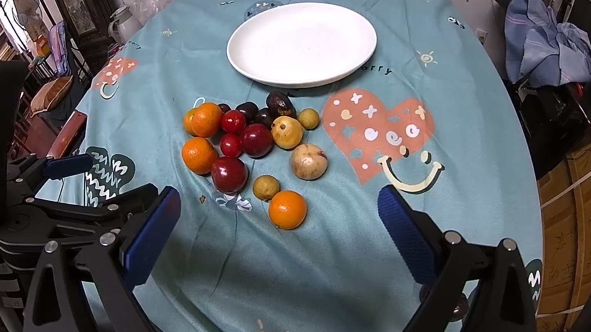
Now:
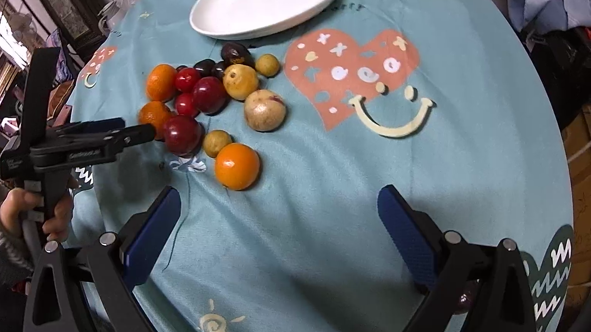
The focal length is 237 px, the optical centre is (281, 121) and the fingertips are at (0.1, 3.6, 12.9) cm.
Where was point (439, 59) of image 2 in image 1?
[449, 127]
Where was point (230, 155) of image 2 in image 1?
[283, 200]
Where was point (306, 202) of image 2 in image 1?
[343, 240]
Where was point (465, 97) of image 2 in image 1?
[465, 161]
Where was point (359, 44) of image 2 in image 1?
[387, 108]
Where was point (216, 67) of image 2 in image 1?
[261, 113]
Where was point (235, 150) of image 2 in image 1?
[288, 196]
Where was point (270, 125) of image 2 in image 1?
[314, 176]
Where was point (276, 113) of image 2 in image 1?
[322, 167]
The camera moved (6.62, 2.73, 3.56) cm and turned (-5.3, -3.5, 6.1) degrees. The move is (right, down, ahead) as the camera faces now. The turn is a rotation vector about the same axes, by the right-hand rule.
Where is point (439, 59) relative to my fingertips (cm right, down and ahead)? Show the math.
Same point in image 1: (449, 127)
Lens distortion: too large to triangulate
Depth by eye ≈ 20.0 cm
Right of the camera ≈ 16.5 cm
Down from the camera ≈ -6.5 cm
From the fingertips = (right, down, depth) - fingertips = (16.5, -6.5, 20.0) - (0.1, 3.6, 12.9) = (16.4, -10.1, 7.1) cm
Is that point where the fingertips would close? no
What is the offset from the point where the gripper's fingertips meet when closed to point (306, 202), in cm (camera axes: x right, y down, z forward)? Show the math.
Same point in image 1: (343, 240)
Lens distortion: too large to triangulate
Depth by eye ≈ 17.7 cm
Right of the camera ≈ 2.0 cm
Down from the camera ≈ 6.4 cm
From the fingertips = (right, down, depth) - fingertips = (2.0, 6.4, 17.7) - (0.1, 3.6, 12.9) = (1.9, 2.8, 4.8) cm
Is that point where the fingertips would close? no
